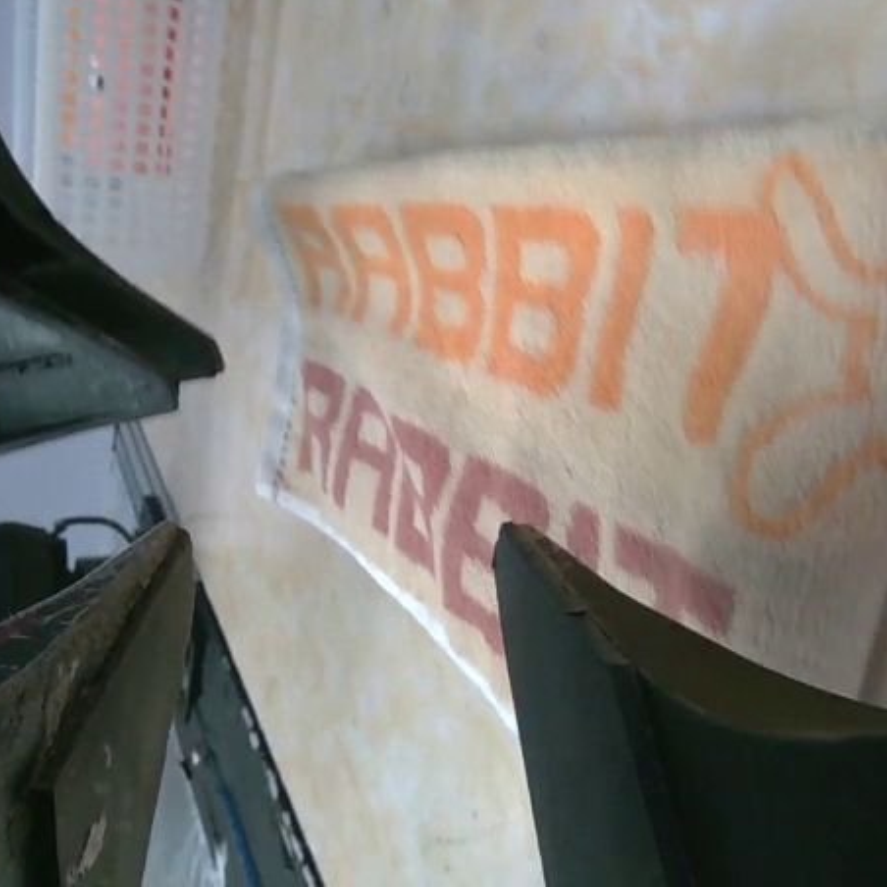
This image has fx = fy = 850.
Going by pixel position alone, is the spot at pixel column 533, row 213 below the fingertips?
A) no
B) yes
A
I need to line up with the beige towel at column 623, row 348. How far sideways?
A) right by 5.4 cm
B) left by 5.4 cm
A
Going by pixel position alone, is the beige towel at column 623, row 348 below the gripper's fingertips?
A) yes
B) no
B
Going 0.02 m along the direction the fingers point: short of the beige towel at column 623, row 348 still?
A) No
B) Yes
B
